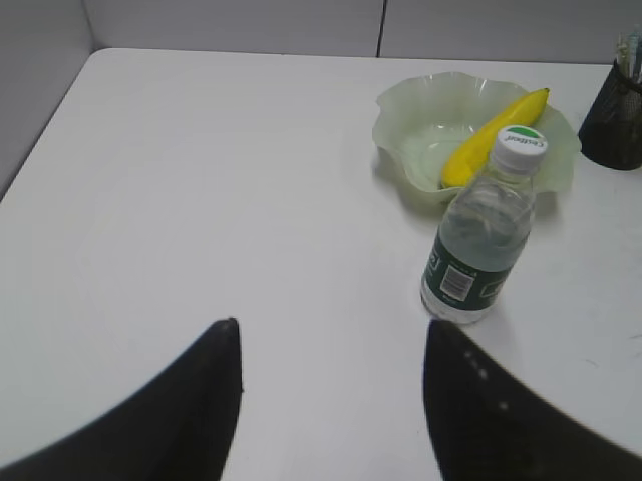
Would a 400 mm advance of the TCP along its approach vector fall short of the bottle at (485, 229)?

no

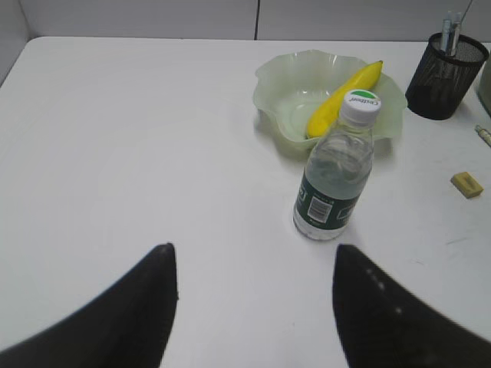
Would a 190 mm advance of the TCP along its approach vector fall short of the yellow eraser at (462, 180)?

yes

